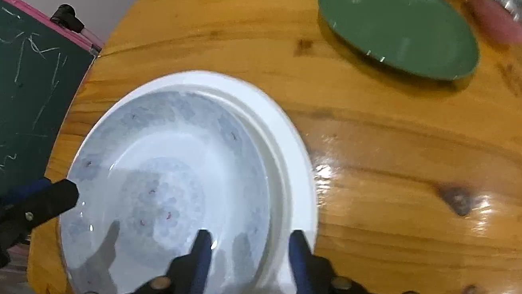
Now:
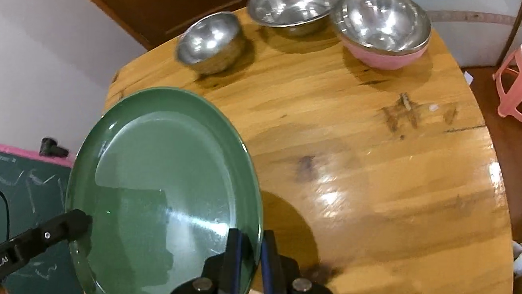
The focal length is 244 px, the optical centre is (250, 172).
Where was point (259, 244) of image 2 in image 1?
on the gripper
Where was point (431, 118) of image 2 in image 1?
out of view
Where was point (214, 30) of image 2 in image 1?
out of view
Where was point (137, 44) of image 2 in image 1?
out of view
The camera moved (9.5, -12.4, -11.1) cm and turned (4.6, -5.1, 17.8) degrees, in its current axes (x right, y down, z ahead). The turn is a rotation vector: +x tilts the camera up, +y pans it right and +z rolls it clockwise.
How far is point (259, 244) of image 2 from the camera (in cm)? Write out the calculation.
Match in image 1: it moves with the camera, so can't triangulate
Depth by eye ≈ 10.9 cm
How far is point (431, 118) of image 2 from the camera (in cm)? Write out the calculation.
Match in image 1: out of view, so can't triangulate
Depth by eye ≈ 21.5 cm
